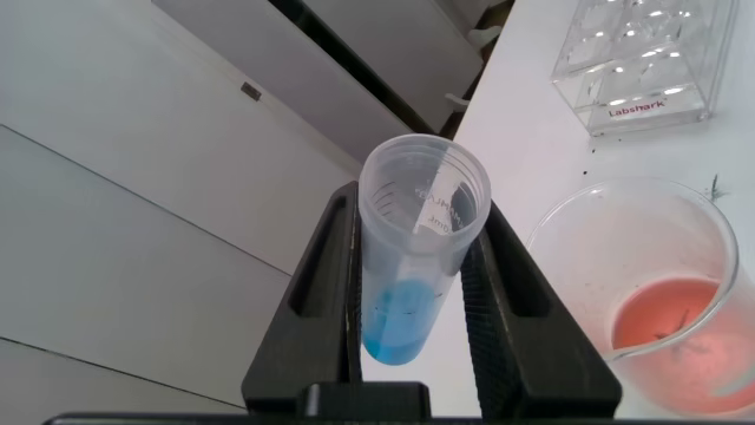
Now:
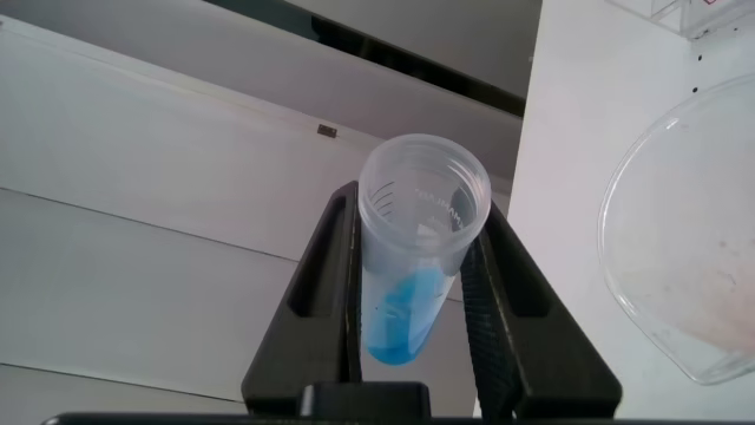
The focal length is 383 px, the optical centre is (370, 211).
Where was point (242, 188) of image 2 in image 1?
[133, 116]
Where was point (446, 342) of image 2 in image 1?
hidden
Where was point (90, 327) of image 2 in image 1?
out of view
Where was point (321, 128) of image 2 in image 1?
[245, 86]
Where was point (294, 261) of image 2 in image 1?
[168, 211]
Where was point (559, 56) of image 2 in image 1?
[494, 106]
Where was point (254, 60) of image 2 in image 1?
out of view
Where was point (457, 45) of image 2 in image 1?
[389, 55]
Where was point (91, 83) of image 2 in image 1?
out of view
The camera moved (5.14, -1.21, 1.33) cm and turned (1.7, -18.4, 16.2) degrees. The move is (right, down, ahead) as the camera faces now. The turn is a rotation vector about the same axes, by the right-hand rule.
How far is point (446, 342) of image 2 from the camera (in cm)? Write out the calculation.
Match in image 1: hidden, so can't triangulate
Estimated depth ≈ 117.2 cm
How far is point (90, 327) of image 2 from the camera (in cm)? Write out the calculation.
Match in image 1: out of view, so can't triangulate
Estimated depth ≈ 96.5 cm
